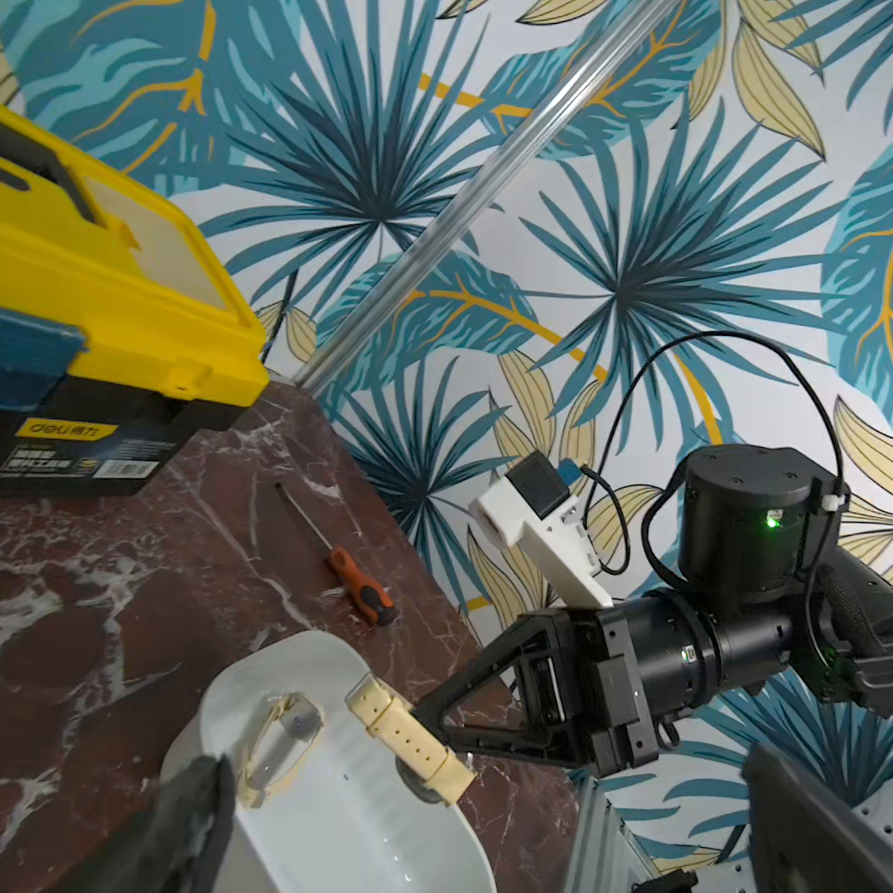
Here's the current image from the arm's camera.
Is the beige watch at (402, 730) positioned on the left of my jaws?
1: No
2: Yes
2
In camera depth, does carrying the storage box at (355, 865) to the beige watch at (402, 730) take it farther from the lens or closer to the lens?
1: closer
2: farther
1
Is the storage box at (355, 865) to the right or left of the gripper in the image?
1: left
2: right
1
